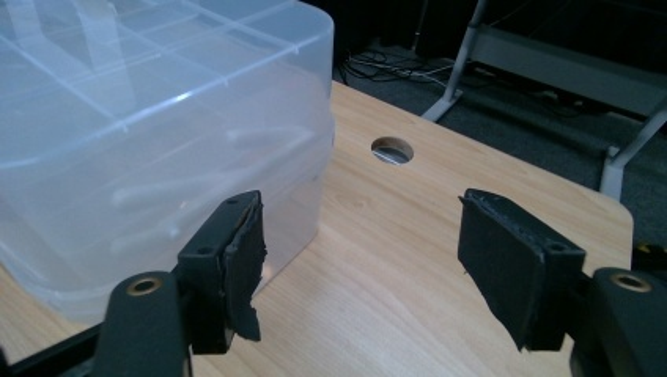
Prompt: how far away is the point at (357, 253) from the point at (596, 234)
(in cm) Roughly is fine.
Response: About 24 centimetres apart.

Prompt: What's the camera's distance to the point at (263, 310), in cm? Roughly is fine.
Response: It's about 25 centimetres away.

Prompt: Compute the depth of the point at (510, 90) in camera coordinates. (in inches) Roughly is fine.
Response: 74 inches or so.

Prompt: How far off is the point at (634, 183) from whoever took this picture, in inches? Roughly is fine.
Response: It's roughly 56 inches from the lens.

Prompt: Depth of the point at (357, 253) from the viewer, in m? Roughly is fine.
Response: The depth is 0.30 metres.

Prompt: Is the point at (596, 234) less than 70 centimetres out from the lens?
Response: yes

